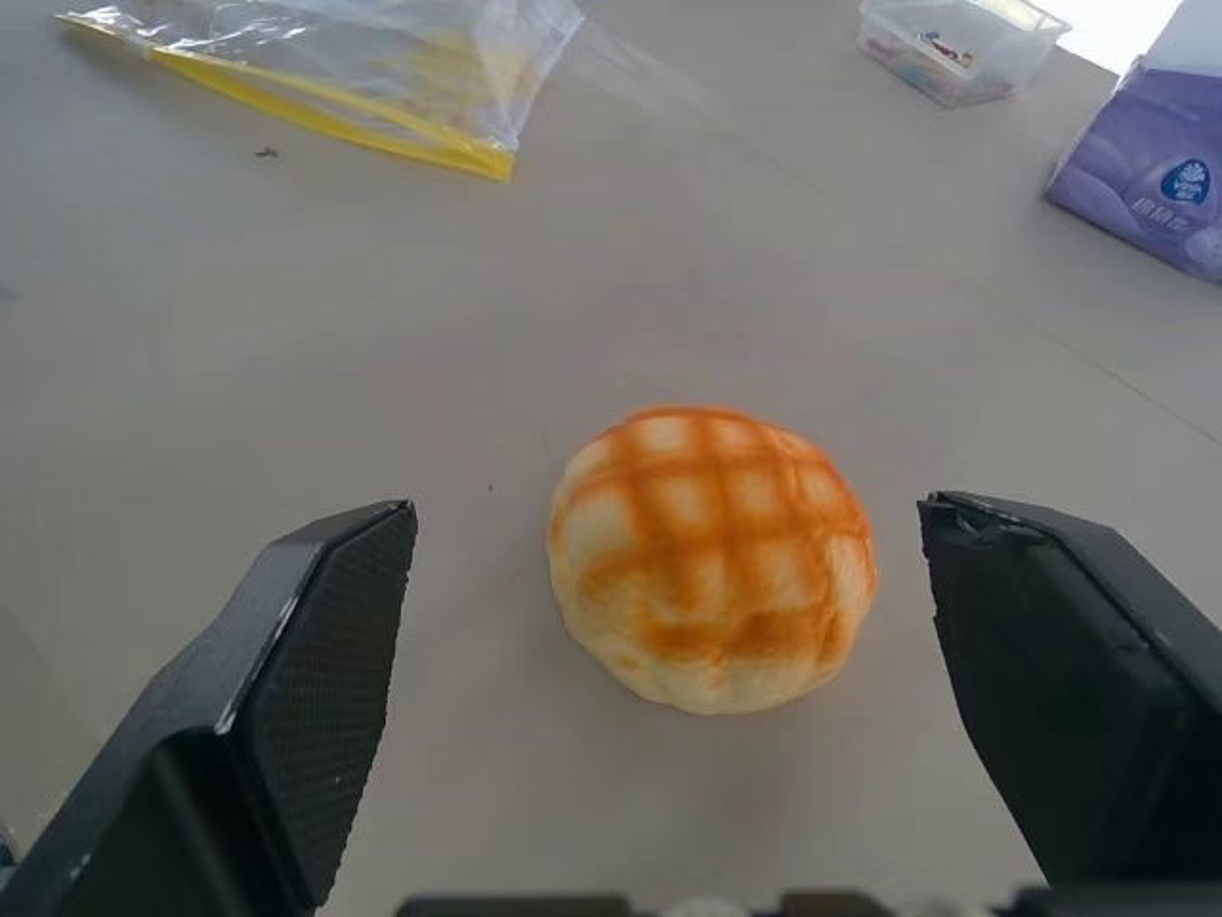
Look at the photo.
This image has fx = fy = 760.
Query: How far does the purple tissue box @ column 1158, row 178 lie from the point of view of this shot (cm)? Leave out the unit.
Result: 38.4
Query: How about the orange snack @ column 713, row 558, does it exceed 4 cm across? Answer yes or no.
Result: yes
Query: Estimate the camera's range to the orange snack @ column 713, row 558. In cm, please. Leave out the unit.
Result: 17.1
